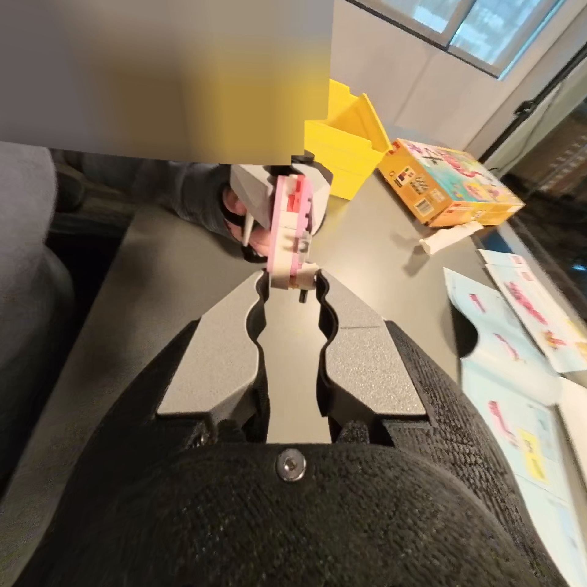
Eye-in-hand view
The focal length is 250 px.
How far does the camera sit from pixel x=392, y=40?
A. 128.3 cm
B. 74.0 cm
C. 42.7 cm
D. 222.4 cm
D. 222.4 cm
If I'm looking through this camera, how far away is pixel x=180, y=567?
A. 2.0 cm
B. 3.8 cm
B. 3.8 cm
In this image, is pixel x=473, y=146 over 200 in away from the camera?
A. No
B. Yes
A. No
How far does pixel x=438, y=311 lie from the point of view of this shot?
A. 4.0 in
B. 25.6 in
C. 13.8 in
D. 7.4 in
C. 13.8 in
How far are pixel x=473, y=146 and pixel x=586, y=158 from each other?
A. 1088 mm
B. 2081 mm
A. 1088 mm
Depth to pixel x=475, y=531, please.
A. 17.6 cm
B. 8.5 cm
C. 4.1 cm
C. 4.1 cm
